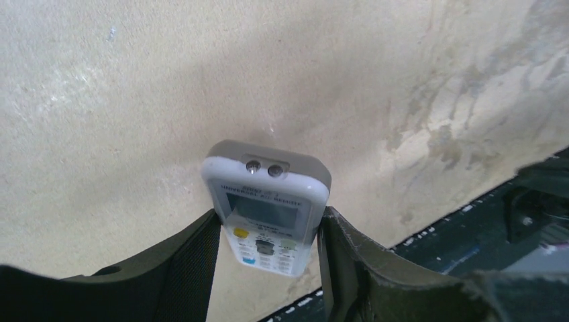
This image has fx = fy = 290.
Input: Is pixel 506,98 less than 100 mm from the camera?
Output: no
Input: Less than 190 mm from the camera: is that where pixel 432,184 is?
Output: no
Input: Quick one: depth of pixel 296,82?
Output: around 180 mm
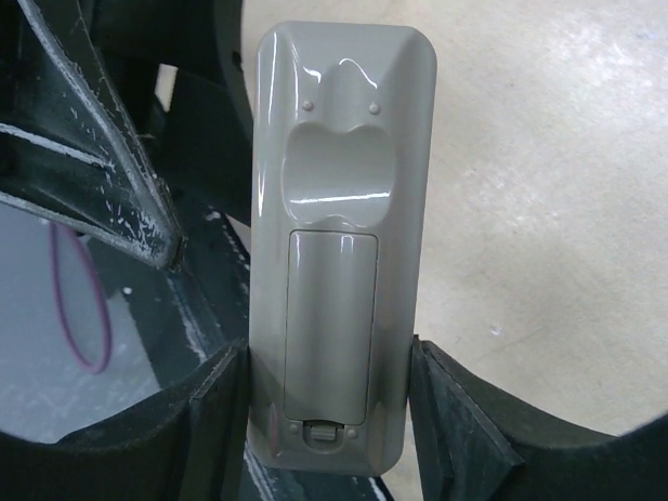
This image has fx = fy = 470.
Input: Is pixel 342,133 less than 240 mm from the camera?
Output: yes
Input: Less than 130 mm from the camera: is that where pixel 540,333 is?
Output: no
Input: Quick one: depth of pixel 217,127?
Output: around 204 mm
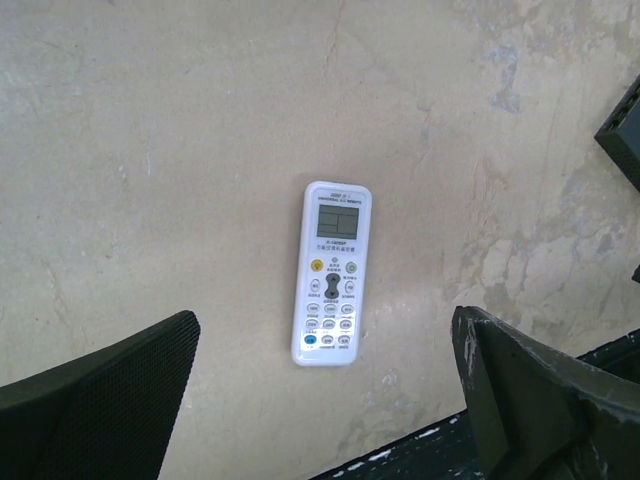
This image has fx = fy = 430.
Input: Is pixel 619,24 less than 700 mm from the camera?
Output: yes
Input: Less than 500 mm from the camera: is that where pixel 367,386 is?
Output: yes
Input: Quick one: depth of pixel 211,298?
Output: around 310 mm
